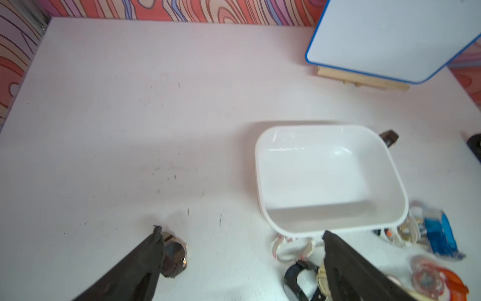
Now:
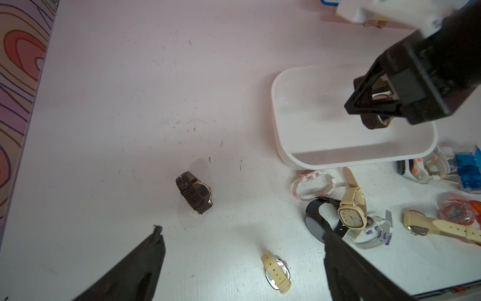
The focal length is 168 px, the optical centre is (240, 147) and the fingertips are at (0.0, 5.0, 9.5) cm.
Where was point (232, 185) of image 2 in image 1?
[210, 242]
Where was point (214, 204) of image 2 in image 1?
[189, 264]
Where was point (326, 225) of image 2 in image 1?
[303, 297]
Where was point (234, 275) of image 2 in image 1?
out of view
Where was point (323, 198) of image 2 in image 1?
[301, 264]
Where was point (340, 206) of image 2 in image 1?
[319, 273]
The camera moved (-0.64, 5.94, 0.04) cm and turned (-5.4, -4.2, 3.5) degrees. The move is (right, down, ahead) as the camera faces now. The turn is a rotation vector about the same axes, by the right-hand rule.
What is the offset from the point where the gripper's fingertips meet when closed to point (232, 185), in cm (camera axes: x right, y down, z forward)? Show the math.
Match in image 1: (210, 242)
Lens distortion: small, but non-square pixels can throw off triangulation
Estimated depth ≈ 28.6 cm
Right of the camera ≈ -1.4 cm
Down from the camera ≈ 6.0 cm
Offset = (right, down, depth) − fingertips = (-1.4, 6.0, 28.6) − (0.0, 5.0, 9.5) = (-1.4, 1.0, 19.1) cm
Would closing now pinch that exact spot? no
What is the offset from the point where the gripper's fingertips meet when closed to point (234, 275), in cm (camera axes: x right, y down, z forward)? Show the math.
Match in image 1: out of view, so can't triangulate
Estimated depth ≈ 24.8 cm
Right of the camera ≈ -0.9 cm
Down from the camera ≈ 17.7 cm
Offset = (right, down, depth) − fingertips = (-0.9, 17.7, 24.8) − (0.0, 5.0, 9.5) = (-0.9, 12.7, 15.3) cm
Would closing now pinch that exact spot? no
